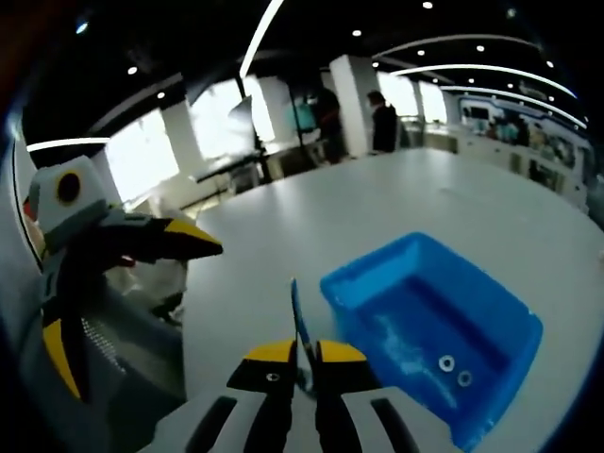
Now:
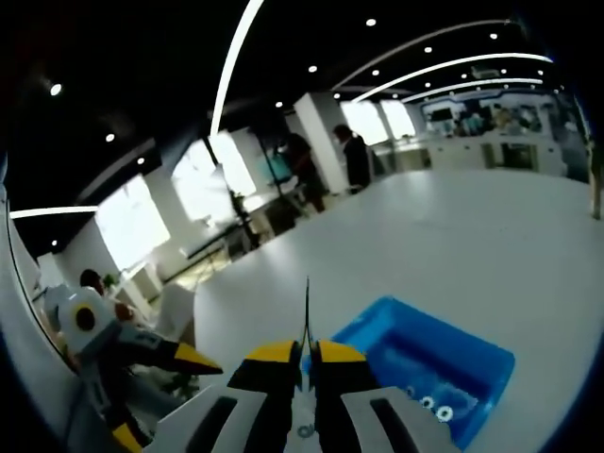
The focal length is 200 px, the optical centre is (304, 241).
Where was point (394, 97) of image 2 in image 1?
[434, 82]
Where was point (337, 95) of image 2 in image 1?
[376, 64]
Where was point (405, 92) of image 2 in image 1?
[446, 80]
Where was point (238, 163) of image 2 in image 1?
[262, 108]
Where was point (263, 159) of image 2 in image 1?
[290, 107]
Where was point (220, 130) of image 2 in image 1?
[248, 74]
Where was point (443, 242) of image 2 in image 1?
[465, 212]
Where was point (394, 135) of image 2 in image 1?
[425, 117]
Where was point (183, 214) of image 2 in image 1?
[196, 151]
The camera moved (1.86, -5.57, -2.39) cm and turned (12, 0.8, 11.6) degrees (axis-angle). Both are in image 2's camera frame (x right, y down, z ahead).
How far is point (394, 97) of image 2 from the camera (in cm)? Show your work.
Match in image 1: (434, 82)
Lens distortion: too large to triangulate
Depth ≈ 413.3 cm
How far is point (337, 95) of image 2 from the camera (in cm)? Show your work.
Match in image 1: (376, 64)
Lens distortion: too large to triangulate
Depth ≈ 363.5 cm
